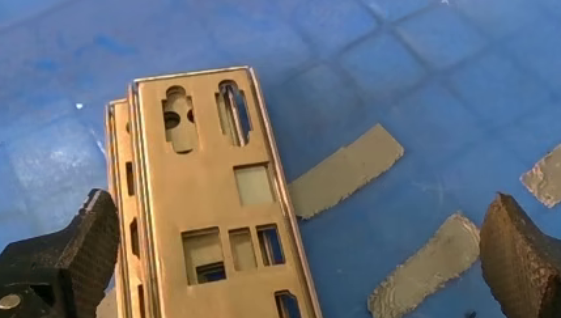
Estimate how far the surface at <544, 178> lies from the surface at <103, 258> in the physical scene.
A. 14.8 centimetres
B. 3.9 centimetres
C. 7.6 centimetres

A.

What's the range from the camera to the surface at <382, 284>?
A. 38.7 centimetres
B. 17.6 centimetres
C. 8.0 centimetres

B.

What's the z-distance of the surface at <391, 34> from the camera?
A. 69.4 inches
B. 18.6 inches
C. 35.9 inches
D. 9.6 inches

D.

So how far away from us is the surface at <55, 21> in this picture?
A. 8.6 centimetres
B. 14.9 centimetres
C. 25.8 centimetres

C.

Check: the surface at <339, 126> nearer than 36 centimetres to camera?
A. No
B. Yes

B.

